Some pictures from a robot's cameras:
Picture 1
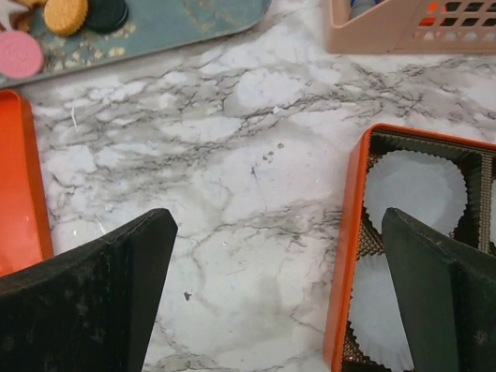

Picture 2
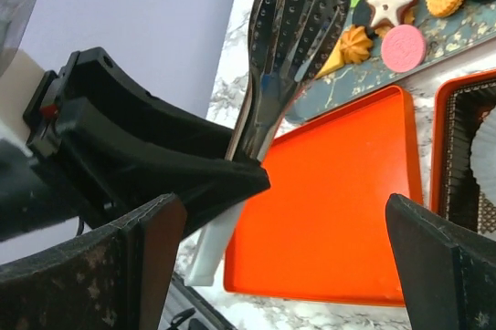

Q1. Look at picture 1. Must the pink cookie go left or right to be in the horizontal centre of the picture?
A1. right

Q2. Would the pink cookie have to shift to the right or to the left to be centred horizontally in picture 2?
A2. left

